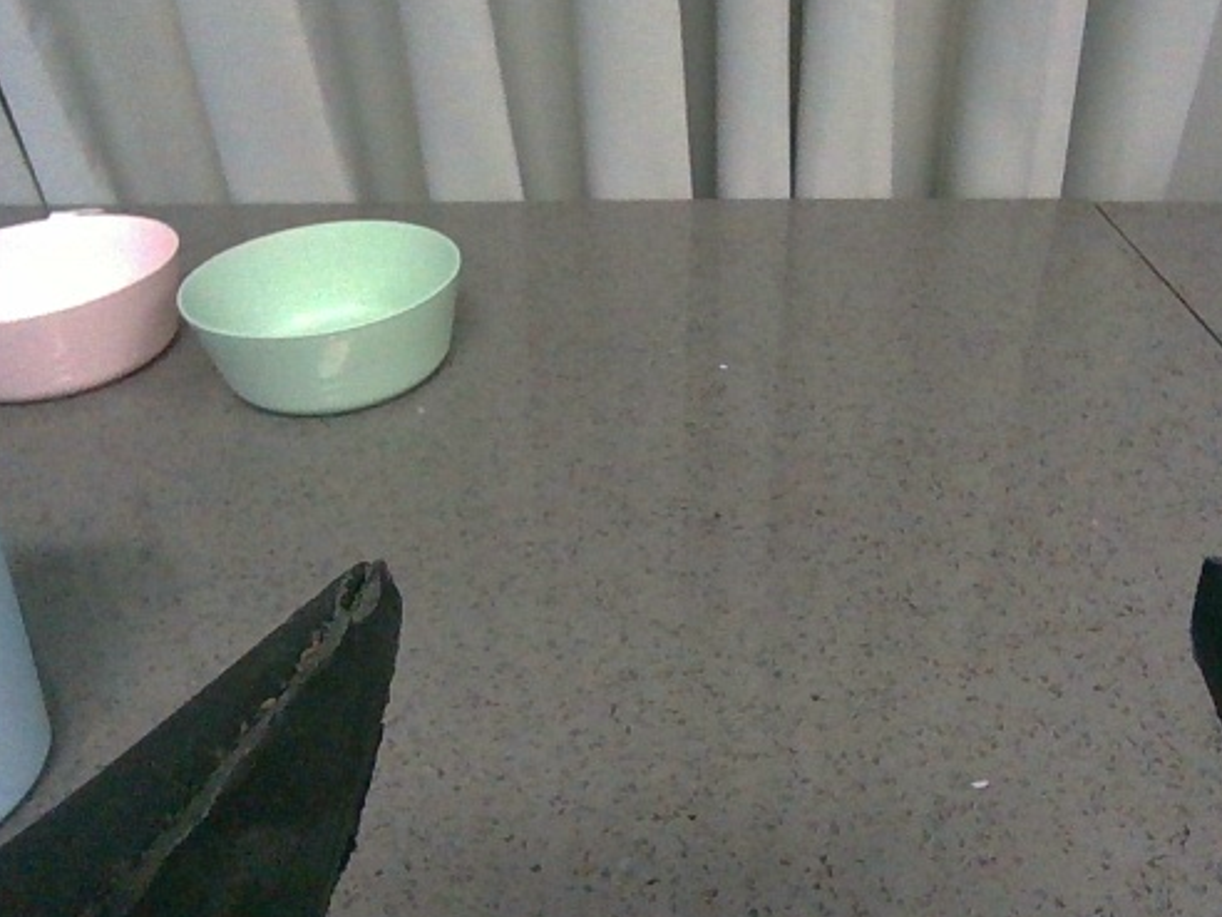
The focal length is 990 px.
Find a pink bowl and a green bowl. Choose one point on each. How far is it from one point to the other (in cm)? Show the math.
Pink bowl: at (28, 321), depth: about 39.4 cm
Green bowl: at (326, 349), depth: about 38.3 cm
Difference across the image: about 12.5 cm
Depth difference = 39.4 - 38.3 = 1.1 cm
Straight-line distance = sqrt(difference across the image^2 + depth difference^2) = sqrt(12.5^2 + 1.1^2) = 12.5 cm
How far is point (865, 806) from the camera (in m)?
0.250
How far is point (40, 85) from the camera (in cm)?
59.3
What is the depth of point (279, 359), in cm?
38.2
